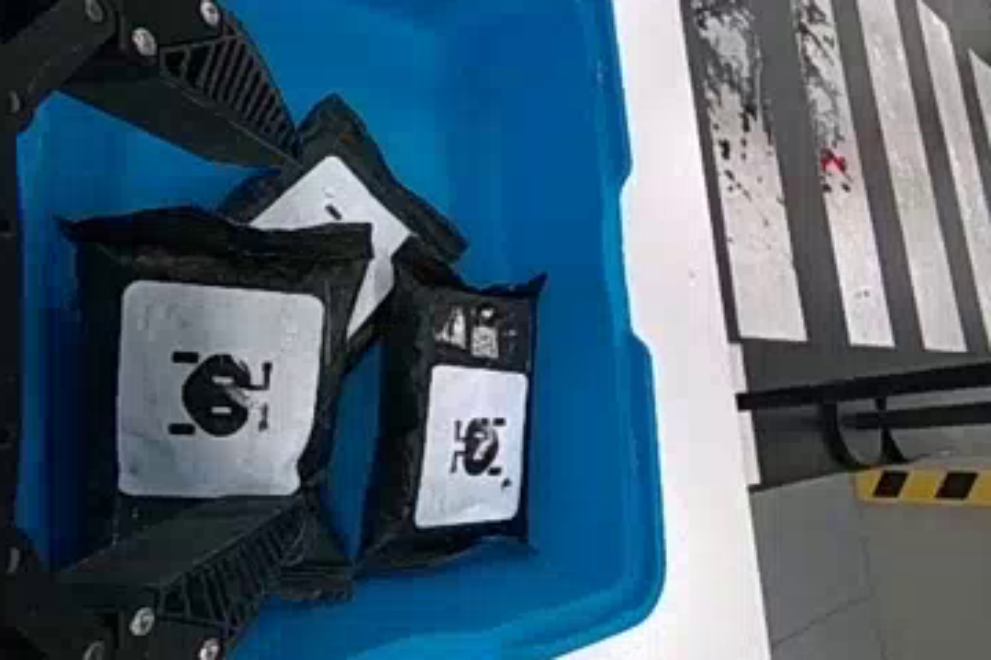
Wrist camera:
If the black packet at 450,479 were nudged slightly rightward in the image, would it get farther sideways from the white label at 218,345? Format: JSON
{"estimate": "yes"}
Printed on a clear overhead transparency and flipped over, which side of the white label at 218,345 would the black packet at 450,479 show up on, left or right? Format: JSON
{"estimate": "left"}
